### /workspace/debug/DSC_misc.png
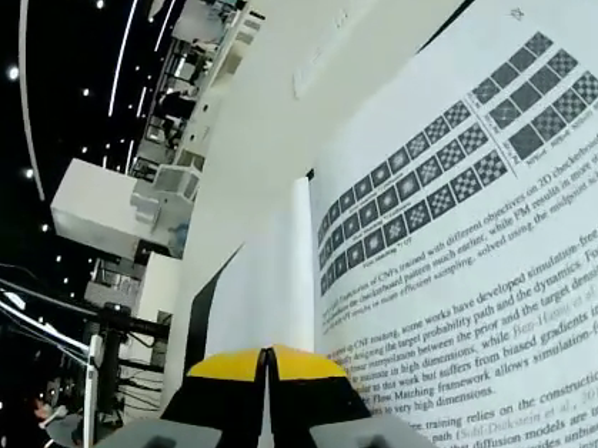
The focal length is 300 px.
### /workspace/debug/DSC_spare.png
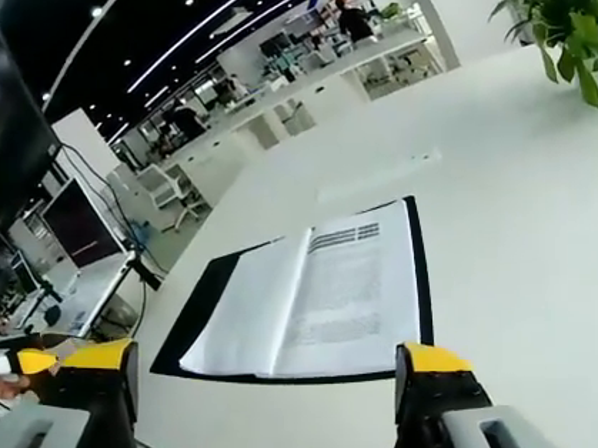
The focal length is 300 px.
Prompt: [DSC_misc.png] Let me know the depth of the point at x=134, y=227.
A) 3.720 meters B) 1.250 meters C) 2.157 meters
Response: A

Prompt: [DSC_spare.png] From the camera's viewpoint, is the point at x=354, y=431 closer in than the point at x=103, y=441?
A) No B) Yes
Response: A

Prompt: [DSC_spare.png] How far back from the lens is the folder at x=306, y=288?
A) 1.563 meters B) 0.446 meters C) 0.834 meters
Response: B

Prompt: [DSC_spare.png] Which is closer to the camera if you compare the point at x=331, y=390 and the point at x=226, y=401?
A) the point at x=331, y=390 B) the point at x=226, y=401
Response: A

